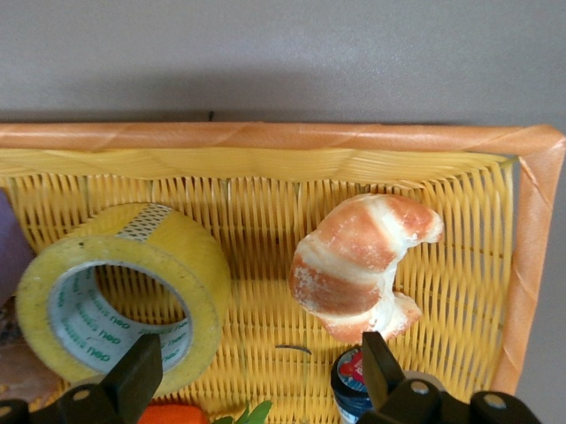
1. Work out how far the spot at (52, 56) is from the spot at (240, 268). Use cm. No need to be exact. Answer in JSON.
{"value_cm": 17}
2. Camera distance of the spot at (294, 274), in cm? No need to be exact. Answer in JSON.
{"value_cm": 20}
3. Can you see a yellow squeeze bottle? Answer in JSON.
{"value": false}
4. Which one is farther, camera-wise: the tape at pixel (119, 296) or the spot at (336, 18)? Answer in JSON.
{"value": "tape at pixel (119, 296)"}
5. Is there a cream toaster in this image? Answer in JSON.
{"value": false}
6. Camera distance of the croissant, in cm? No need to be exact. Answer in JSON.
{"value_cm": 18}
